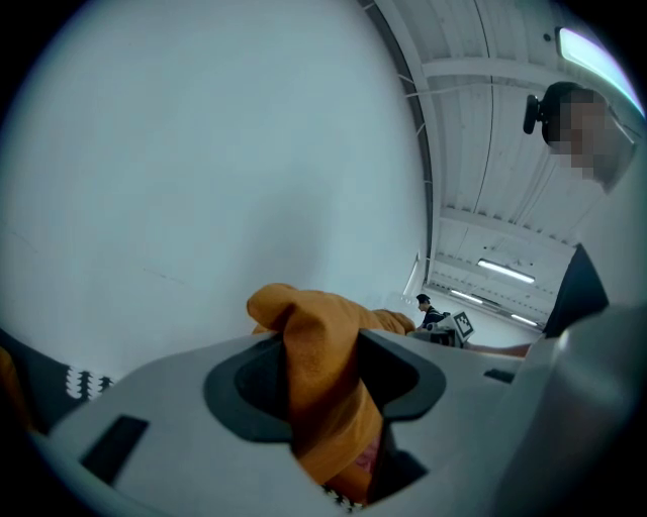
Question: Give me the range from the camera to the spot at 299,282. Use centimetres.
Answer: 54

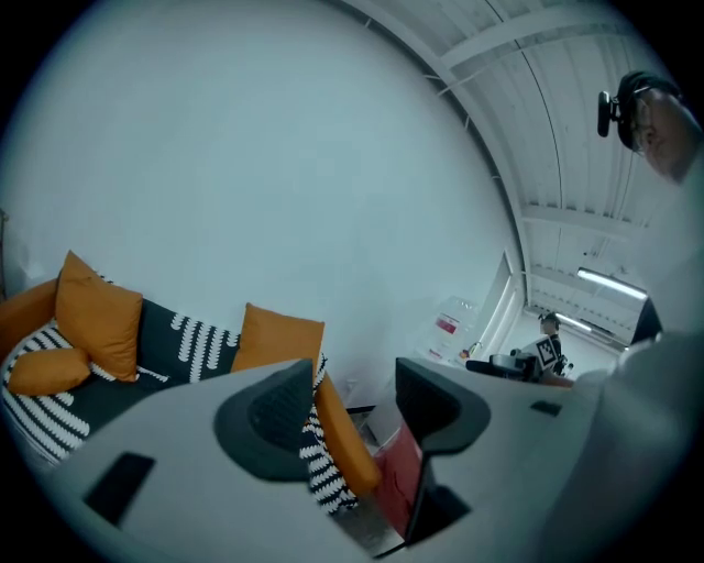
Question: Give me the range from the camera to the large pillow seen at 273,341. Use centimetres.
Answer: 64

